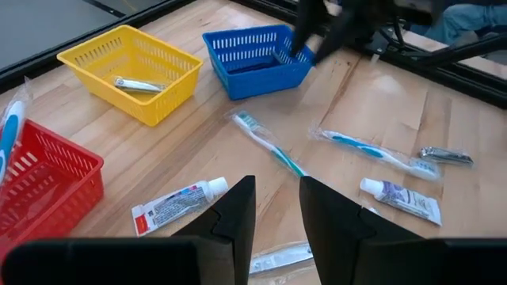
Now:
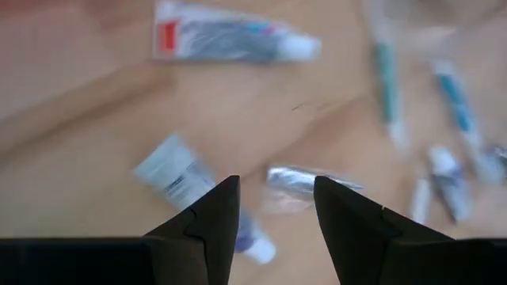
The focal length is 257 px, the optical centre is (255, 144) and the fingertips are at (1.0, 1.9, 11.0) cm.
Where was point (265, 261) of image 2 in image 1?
out of view
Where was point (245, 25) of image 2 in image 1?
[181, 192]
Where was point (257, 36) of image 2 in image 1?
[188, 194]
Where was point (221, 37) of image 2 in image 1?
[170, 206]
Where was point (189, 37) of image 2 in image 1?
[153, 216]
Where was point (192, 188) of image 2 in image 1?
out of view
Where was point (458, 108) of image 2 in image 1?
[363, 148]
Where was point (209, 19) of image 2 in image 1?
[160, 201]
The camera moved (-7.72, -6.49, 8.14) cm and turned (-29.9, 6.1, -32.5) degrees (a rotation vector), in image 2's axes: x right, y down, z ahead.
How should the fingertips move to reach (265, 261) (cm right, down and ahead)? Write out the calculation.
In image 1: out of view, so can't triangulate
Estimated depth ≈ 17.1 cm
Right of the camera = (x - centre x) · depth / focal length = (265 - 255) · 17.1 / 257 = 0.7 cm
Down from the camera = (y - centre y) · depth / focal length = (261 - 144) · 17.1 / 257 = 7.8 cm
Offset = (right, down, depth) - fingertips = (0.7, 7.8, 17.1) - (1.0, 1.9, 11.0) = (-0.3, 5.9, 6.1) cm
Is that point where the fingertips would close? no
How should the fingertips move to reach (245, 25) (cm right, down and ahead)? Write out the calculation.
In image 1: (181, 192)
Lens distortion: small
With the camera's turn undone = (181, 192) rotated by (29.9, -6.1, 32.5) degrees = (168, -4)
Disparity in x = 168 - 245 = -77 px
Pixels from centre = 168 - 255 = -87 px
Depth = (focal length · move right - pixels from centre · move ahead) / disparity = (257 · (-7.72) - (-87) · 8.14) / (-77) = (-1984.04 - (-708.18)) / (-77) = -1275.86 / (-77) = 16.6 cm
Right of the camera = (x - centre x) · depth / focal length = (245 - 255) · 16.6 / 257 = -0.6 cm
Down from the camera = (y - centre y) · depth / focal length = (25 - 144) · 16.6 / 257 = -7.7 cm
Offset = (right, down, depth) - fingertips = (-0.6, -7.7, 16.6) - (1.0, 1.9, 11.0) = (-1.6, -9.6, 5.6) cm
Is that point where the fingertips would close? no
